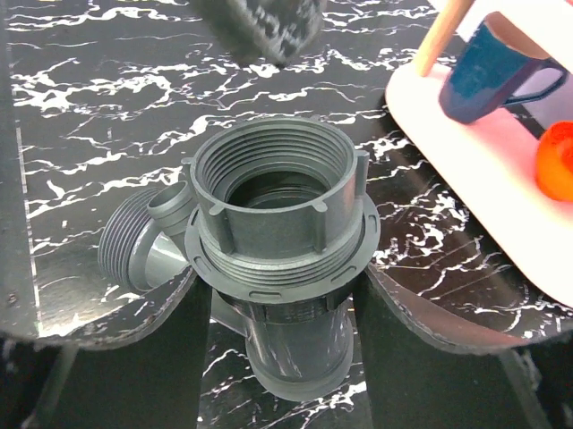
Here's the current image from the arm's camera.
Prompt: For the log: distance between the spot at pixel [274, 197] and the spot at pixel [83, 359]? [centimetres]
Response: About 9.8 cm apart.

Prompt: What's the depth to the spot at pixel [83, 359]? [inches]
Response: The depth is 1.9 in.

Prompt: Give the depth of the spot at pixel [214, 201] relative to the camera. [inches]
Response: Approximately 3.7 in.

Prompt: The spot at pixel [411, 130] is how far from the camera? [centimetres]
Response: The depth is 45.0 cm.

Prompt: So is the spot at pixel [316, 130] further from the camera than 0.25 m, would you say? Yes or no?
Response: no

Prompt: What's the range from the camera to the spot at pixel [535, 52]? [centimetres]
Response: It's about 36.4 cm away.

